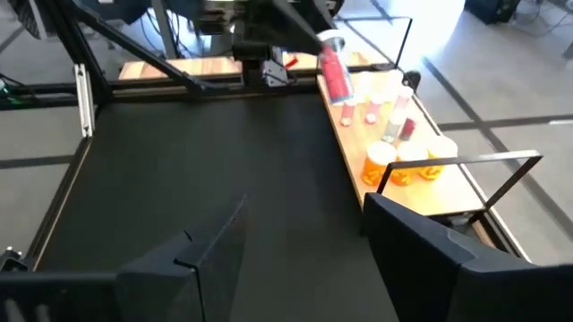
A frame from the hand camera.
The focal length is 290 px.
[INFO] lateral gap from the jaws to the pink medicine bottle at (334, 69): 3 centimeters to the right
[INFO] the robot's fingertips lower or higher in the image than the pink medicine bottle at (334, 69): lower
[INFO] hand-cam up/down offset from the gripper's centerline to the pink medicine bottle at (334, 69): 4 centimeters up
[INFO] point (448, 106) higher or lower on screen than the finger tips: higher
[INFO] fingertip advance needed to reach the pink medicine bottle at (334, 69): 17 centimeters
